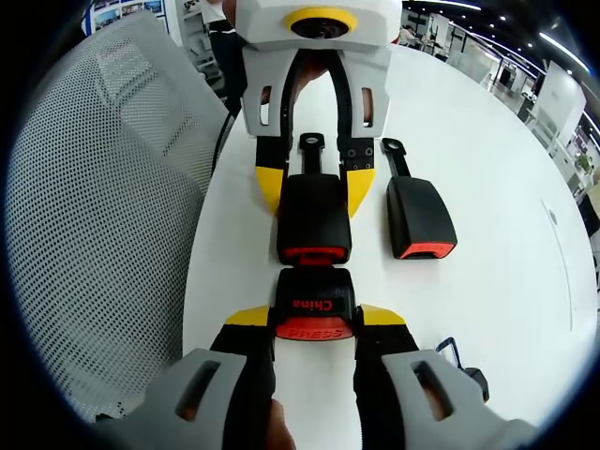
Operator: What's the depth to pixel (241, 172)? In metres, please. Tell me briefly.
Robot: The z-distance from the camera to pixel (241, 172) is 0.201 metres.
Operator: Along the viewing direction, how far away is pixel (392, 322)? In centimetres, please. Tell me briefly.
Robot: Measured from the camera, pixel (392, 322) is 8.5 centimetres away.
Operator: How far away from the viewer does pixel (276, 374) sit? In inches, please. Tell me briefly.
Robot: The camera is separated from pixel (276, 374) by 4.3 inches.
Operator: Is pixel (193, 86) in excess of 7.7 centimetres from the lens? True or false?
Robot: true
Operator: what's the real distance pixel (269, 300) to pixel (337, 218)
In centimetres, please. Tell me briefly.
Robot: A string stretched from pixel (269, 300) to pixel (337, 218) would measure 7.7 centimetres.
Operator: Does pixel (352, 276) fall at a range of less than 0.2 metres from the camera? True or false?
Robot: true
